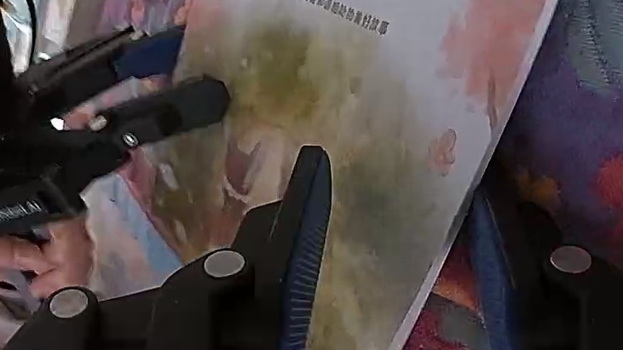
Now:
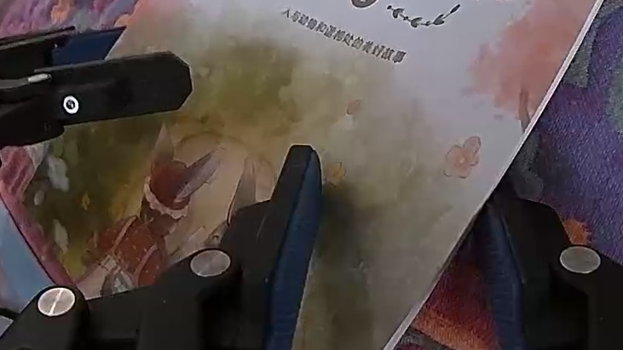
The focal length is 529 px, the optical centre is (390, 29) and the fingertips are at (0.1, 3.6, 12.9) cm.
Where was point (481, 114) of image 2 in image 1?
[456, 101]
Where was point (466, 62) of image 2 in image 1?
[440, 36]
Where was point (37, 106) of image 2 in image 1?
[108, 141]
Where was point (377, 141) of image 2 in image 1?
[375, 121]
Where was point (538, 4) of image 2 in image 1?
out of view
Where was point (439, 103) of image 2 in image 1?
[420, 82]
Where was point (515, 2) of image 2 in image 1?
out of view
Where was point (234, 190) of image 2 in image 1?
[279, 173]
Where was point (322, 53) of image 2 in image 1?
[326, 27]
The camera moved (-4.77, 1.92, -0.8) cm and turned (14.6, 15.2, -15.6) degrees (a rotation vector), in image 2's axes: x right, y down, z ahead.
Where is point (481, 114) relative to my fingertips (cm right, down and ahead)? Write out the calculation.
Match in image 1: (456, 101)
Lens distortion: small
Corrected for the turn = (456, 101) rotated by (-14.6, -15.2, 15.6) degrees = (272, 244)
Parallax in x = 272 - 481 = -209 px
Pixels from centre = 272 - 390 = -118 px
Depth = (focal length · move right - pixels from centre · move ahead) / parallax = (529 · (-4.77) - (-118) · (-0.8)) / (-209) = (-2523.33 - 94.4) / (-209) = -2617.73 / (-209) = 12.5 cm
Right of the camera = (x - centre x) · depth / focal length = (481 - 390) · 12.5 / 529 = 2.2 cm
Down from the camera = (y - centre y) · depth / focal length = (114 - 29) · 12.5 / 529 = 2.0 cm
From the fingertips = (right, down, depth) - fingertips = (2.2, 2.0, 12.5) - (0.1, 3.6, 12.9) = (2.1, -1.6, -0.4) cm
Between the fingers? maybe
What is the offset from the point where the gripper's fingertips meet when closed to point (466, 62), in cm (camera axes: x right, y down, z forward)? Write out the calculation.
Match in image 1: (440, 36)
Lens distortion: small
Corrected for the turn = (440, 36) rotated by (-14.6, -15.2, 15.6) degrees = (276, 169)
Parallax in x = 276 - 466 = -190 px
Pixels from centre = 276 - 390 = -114 px
Depth = (focal length · move right - pixels from centre · move ahead) / parallax = (529 · (-4.77) - (-114) · (-0.8)) / (-190) = (-2523.33 - 91.2) / (-190) = -2614.53 / (-190) = 13.8 cm
Right of the camera = (x - centre x) · depth / focal length = (466 - 390) · 13.8 / 529 = 2.0 cm
Down from the camera = (y - centre y) · depth / focal length = (62 - 29) · 13.8 / 529 = 0.9 cm
From the fingertips = (right, down, depth) - fingertips = (2.0, 0.9, 13.8) - (0.1, 3.6, 12.9) = (1.9, -2.7, 0.9) cm
Between the fingers? no
